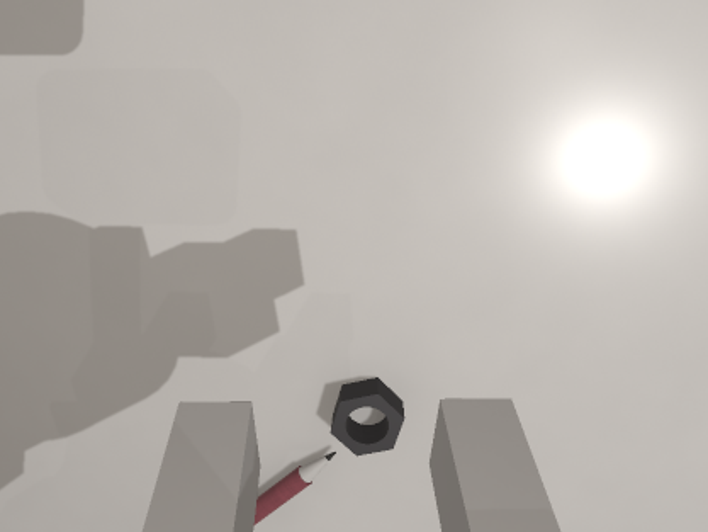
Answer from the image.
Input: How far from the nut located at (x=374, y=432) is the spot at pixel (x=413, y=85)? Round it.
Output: roughly 5 in
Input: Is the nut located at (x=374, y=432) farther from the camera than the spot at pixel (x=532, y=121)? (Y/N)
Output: Y
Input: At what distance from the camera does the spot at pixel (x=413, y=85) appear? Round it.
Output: roughly 7 in
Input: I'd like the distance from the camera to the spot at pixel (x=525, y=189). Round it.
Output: roughly 8 in
